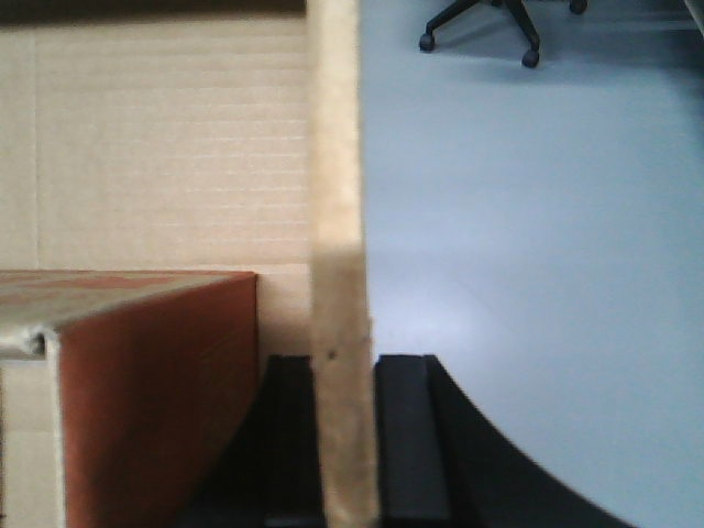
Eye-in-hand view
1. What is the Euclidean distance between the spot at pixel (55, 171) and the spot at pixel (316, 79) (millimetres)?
219mm
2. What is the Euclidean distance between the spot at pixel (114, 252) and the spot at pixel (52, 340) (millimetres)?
160mm
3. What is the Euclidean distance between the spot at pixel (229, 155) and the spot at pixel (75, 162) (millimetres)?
75mm
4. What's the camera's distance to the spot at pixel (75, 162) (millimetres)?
266mm
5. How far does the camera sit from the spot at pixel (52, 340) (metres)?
0.113m
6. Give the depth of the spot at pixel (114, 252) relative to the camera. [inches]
10.4in
